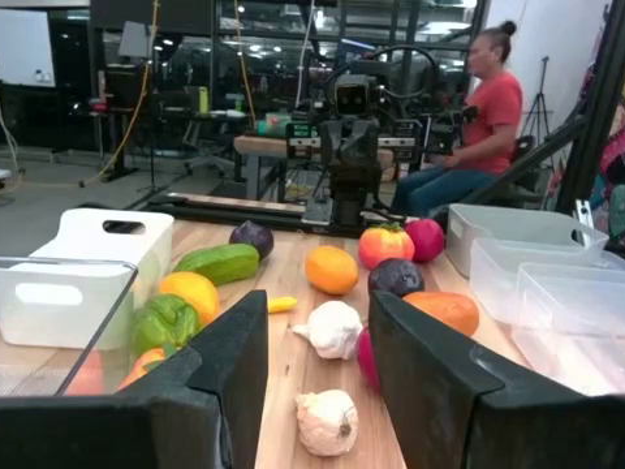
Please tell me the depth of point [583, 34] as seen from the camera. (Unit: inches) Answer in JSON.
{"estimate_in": 144.3}
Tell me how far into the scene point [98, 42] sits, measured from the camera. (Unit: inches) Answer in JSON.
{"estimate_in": 151.1}
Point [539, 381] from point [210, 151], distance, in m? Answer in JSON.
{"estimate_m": 4.313}
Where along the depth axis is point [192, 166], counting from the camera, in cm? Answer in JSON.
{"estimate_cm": 429.2}
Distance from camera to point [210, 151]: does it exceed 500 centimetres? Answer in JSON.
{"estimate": false}
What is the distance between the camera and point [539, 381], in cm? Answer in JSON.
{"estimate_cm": 6.4}
